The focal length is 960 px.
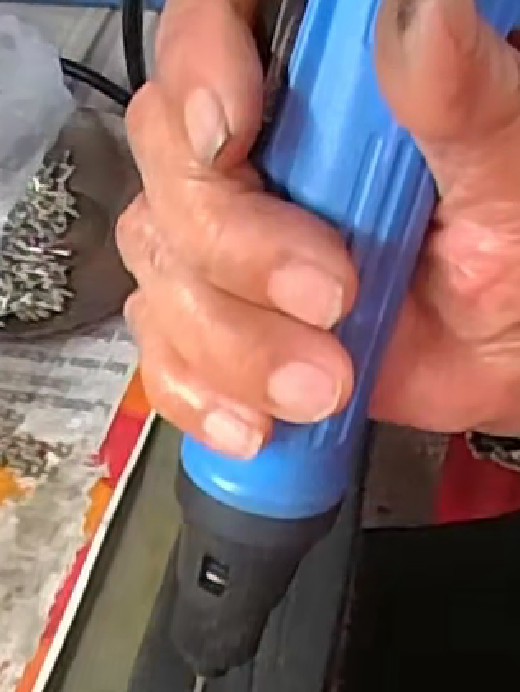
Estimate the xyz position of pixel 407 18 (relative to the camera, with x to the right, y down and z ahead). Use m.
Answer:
(0.019, -0.042, 0.120)

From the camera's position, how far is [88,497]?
30.8cm

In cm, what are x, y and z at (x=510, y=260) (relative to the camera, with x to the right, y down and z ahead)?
(4.4, -1.5, 16.5)

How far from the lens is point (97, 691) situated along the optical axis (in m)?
0.27

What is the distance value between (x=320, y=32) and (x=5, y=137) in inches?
9.49

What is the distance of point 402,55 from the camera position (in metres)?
0.12

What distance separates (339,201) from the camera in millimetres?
158

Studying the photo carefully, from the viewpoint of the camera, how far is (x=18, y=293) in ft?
1.17

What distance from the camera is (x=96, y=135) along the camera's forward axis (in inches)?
15.79

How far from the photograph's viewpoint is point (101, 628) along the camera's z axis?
28.3 centimetres

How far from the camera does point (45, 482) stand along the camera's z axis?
12.41 inches

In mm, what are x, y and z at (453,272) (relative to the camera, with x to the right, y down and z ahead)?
(36, -14, 173)

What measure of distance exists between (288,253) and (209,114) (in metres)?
0.03

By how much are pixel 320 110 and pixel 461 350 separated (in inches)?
2.46

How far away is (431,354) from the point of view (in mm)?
193

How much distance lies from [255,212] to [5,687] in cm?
17.8
